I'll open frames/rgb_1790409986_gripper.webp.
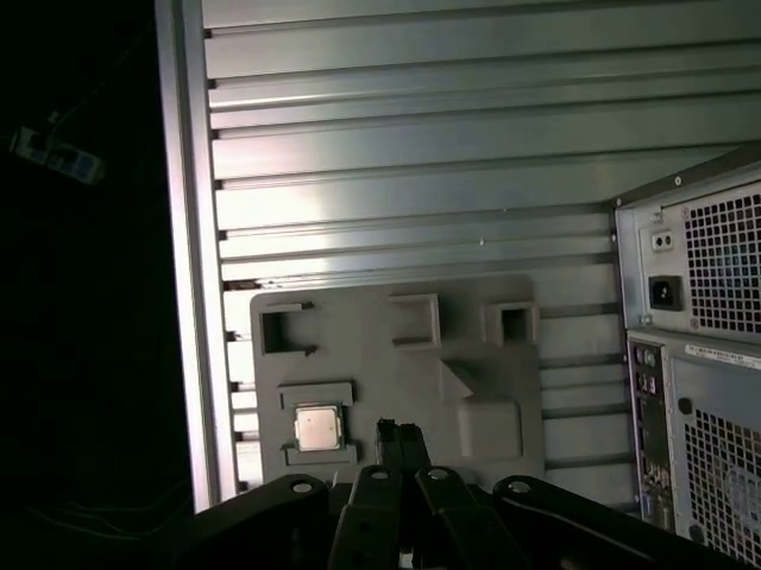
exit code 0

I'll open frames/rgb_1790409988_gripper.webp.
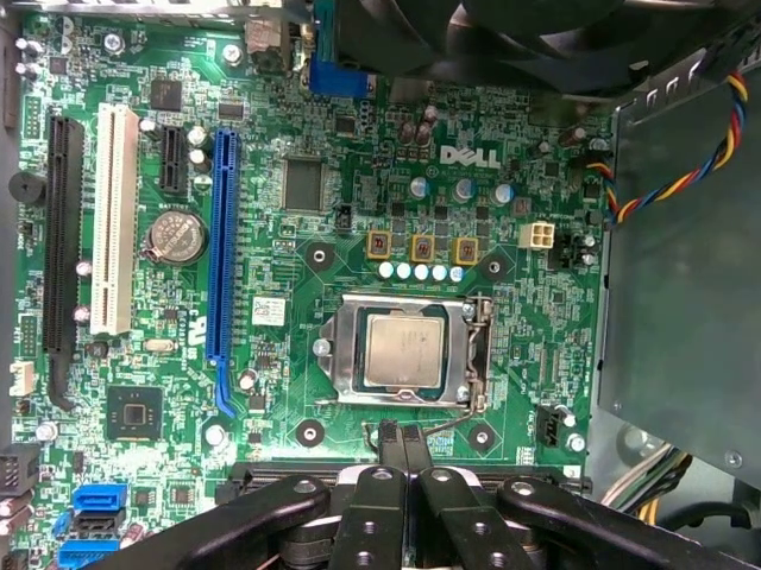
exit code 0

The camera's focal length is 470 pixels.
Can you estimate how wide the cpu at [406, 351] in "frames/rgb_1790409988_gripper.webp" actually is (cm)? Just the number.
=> 3.2
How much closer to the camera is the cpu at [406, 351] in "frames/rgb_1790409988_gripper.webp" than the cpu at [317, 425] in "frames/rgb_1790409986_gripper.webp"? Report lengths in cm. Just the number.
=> 15.3
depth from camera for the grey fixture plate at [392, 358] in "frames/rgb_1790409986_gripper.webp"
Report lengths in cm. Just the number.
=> 36.1
